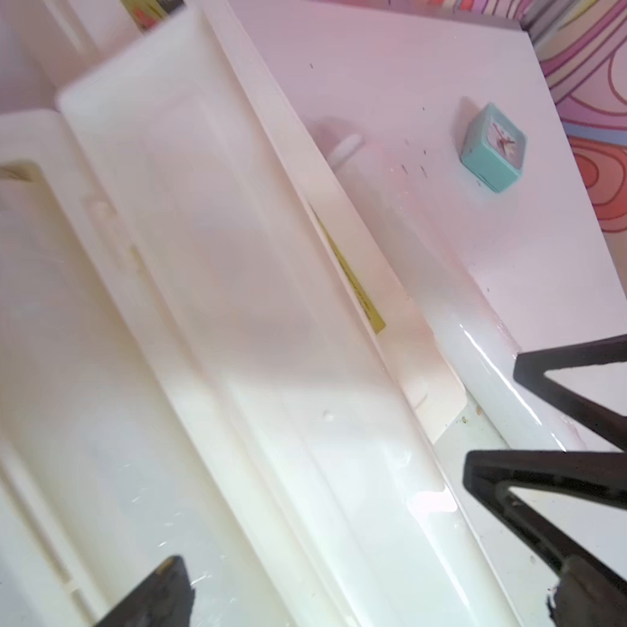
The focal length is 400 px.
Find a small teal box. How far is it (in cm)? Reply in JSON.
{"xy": [495, 140], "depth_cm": 40.6}
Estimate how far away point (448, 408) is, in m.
0.25
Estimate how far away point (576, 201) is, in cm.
51.4
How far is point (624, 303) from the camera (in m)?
0.53
